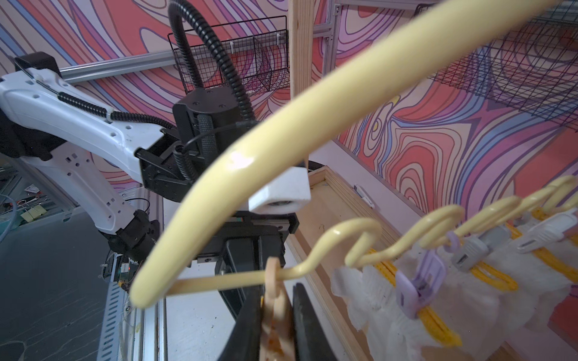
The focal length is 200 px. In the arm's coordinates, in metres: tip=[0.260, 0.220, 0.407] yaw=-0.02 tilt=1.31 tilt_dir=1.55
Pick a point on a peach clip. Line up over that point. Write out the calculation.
Peach clip: pixel (273, 282)
Spot straight below the gripper: (280, 295)
Offset right in the image ≈ -0.002 m
Offset up in the image ≈ -0.004 m
Image right, in the arm's axes = (cos(yaw), sin(yaw)) = (cos(-0.02), sin(-0.02)) = (1.000, -0.020)
Image up, in the arm's axes = (-sin(yaw), cos(yaw)) = (0.020, 1.000)
Move = offset right · image right + offset up · image up = -0.002 · (1.000, -0.020) + (-0.004) · (0.020, 1.000) = (-0.002, -0.004) m
Target = tip + move = (0.260, 0.220) + (-0.002, -0.004) = (0.258, 0.216) m
Distance to move = √((-0.002)² + (-0.004)²) = 0.004 m
Lined up before moving (within 0.02 m)? 0.004 < 0.02, so yes
